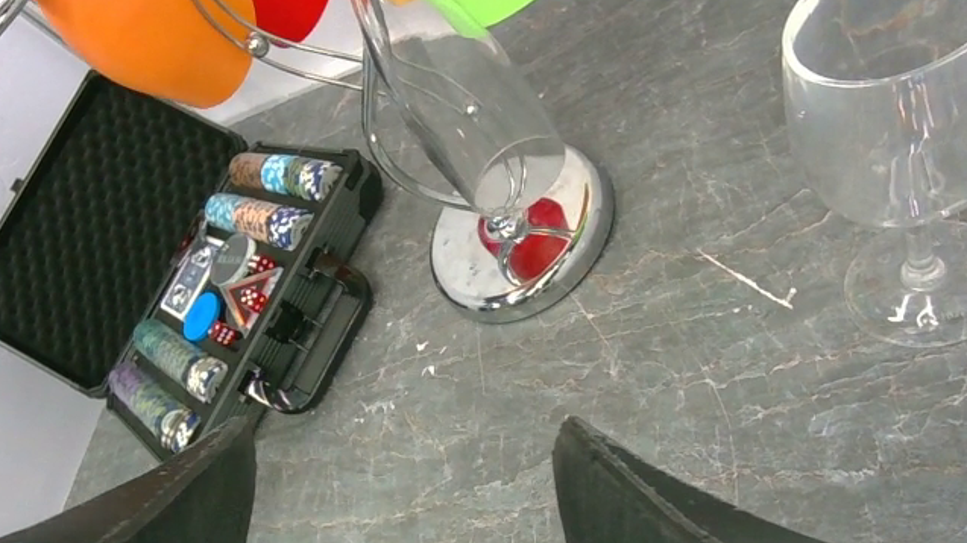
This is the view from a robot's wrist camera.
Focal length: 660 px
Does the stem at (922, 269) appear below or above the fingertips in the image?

above

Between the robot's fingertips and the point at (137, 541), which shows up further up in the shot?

the robot's fingertips

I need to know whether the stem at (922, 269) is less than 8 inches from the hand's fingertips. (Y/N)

N

